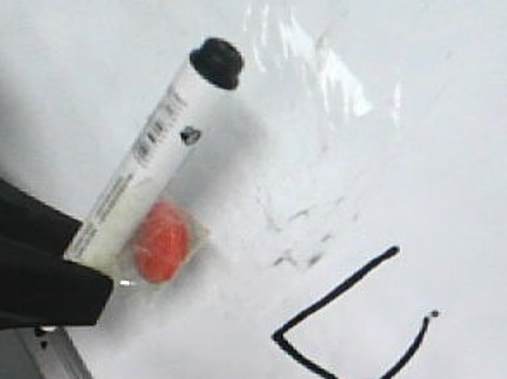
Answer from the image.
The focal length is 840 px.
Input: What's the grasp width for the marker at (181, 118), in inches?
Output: 0.6 inches
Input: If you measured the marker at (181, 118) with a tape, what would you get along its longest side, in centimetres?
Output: 8.2 centimetres
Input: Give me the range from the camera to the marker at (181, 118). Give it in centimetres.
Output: 24.1 centimetres
